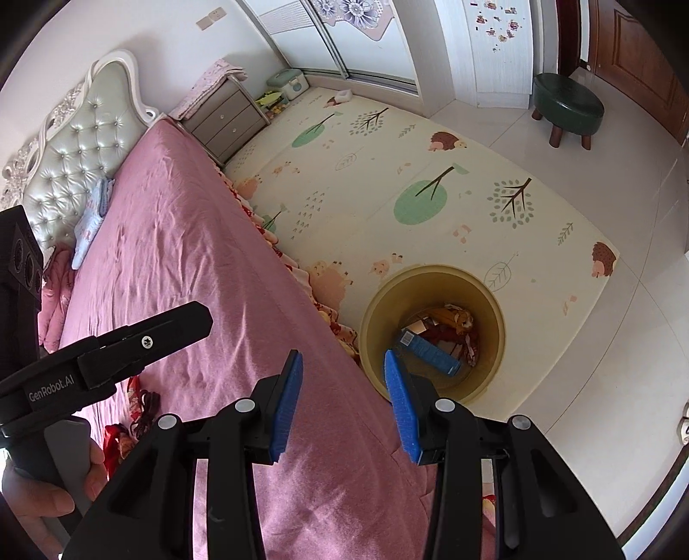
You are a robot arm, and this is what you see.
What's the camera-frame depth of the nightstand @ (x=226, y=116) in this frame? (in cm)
121.4
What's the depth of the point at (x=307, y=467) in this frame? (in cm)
22.2
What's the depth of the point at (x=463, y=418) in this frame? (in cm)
7.1
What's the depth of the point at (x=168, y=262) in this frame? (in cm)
43.0
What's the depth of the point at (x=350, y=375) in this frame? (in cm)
39.8
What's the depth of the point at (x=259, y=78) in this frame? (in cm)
137.9
